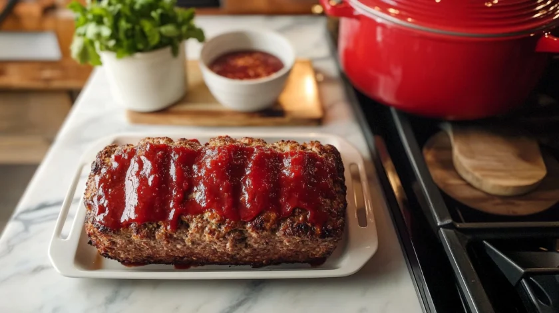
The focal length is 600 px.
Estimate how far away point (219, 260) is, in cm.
58.4
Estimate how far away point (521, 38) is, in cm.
59.3
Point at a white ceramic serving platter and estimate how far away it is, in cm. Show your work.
Position in the image: (336, 264)
Endpoints: (54, 235), (384, 203)
Apparent span = sqrt((384 - 54)**2 + (235 - 203)**2) = 332 px
Physical span ~ 32.6 cm
Distance from the camera = focal length * physical span / apparent span = 600 * 32.6 / 332 = 58.9 cm
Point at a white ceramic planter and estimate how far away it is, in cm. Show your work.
Position in the image: (146, 78)
Endpoints: (107, 78), (186, 79)
Apparent span = sqrt((186 - 107)**2 + (79 - 78)**2) = 79 px
Physical span ~ 9.5 cm
Distance from the camera = focal length * physical span / apparent span = 600 * 9.5 / 79 = 72.2 cm
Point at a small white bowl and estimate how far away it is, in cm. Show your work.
Position in the image: (248, 87)
Endpoints: (204, 80), (294, 56)
Apparent span = sqrt((294 - 204)**2 + (80 - 56)**2) = 93 px
Physical span ~ 11.5 cm
Distance from the camera = focal length * physical span / apparent span = 600 * 11.5 / 93 = 74.2 cm
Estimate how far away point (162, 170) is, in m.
0.576
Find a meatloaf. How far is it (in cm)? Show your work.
Position in the image: (216, 202)
Endpoints: (84, 202), (344, 200)
Apparent span = sqrt((344 - 84)**2 + (202 - 200)**2) = 260 px
Physical span ~ 24.5 cm
Distance from the camera = focal length * physical span / apparent span = 600 * 24.5 / 260 = 56.5 cm
